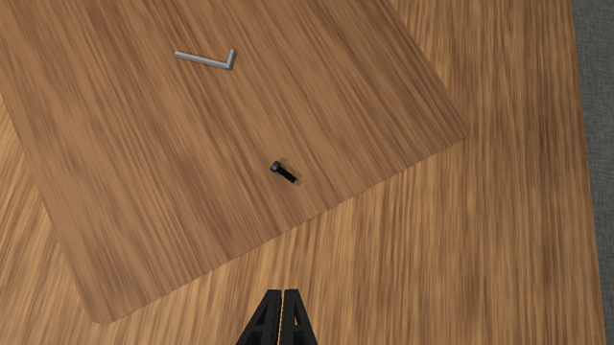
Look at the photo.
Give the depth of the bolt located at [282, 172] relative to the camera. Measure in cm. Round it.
Depth: 36 cm.
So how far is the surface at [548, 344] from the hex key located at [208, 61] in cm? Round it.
Estimated: 47 cm.
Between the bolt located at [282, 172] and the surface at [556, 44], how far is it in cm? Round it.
It's about 42 cm.
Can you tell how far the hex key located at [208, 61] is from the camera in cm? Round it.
Estimated at 39 cm.
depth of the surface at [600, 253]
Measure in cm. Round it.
132 cm from the camera.
